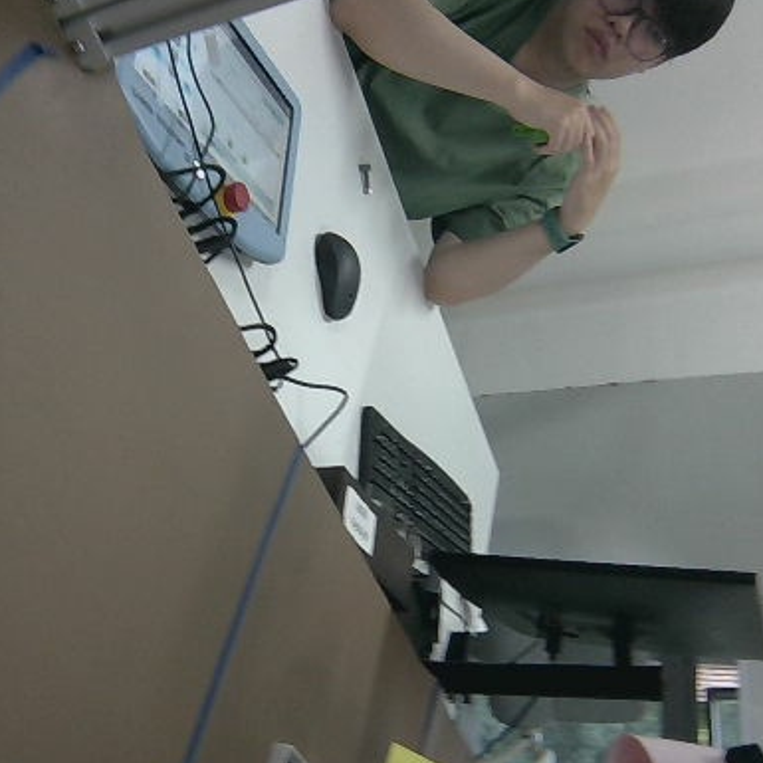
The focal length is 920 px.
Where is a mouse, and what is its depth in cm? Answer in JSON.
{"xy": [335, 256], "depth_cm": 102.9}
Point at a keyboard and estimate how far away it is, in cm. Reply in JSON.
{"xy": [401, 478], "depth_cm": 111.5}
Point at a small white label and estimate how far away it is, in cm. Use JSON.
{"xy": [357, 518], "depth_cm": 85.0}
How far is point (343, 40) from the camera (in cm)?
120.7
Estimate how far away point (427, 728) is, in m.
0.86
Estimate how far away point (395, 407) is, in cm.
117.1
